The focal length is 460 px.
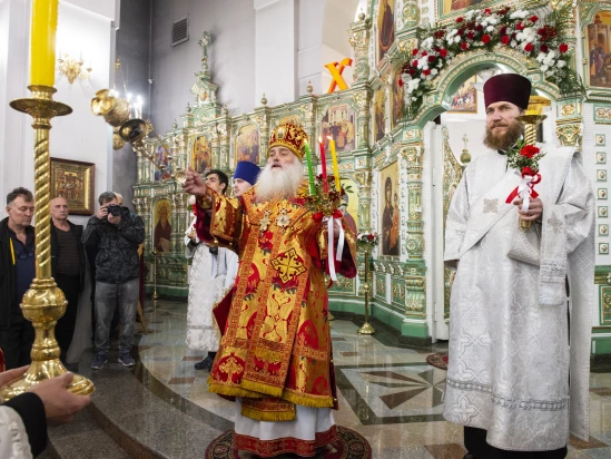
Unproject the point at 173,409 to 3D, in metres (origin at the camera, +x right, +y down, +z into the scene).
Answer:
(-1.11, 1.50, 3.86)

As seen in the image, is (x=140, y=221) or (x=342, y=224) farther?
(x=140, y=221)

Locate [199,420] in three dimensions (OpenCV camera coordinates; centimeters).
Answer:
(-83, 150, 362)

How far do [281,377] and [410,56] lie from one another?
569cm

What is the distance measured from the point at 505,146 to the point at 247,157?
9.35m

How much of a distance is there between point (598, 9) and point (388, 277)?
4848mm

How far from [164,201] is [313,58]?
6.07m

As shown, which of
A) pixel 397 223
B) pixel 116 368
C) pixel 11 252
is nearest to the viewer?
pixel 11 252

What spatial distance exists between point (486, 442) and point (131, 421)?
259 centimetres

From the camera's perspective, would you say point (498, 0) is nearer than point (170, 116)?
Yes

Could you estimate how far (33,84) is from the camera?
127 centimetres

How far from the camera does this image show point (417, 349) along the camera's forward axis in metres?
6.64

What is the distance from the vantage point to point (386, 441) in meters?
3.26

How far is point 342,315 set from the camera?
9.65 m

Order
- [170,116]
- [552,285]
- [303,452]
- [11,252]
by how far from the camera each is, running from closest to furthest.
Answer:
[552,285] → [303,452] → [11,252] → [170,116]

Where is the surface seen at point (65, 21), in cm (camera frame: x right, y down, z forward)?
(-341, -295, 654)

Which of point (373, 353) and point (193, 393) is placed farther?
point (373, 353)

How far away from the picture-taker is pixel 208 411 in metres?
3.80

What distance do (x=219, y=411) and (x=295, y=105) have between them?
25.9 feet

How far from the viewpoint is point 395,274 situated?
776 centimetres

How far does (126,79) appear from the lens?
1487 centimetres

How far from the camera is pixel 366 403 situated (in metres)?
4.14

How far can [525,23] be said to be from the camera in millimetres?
5892
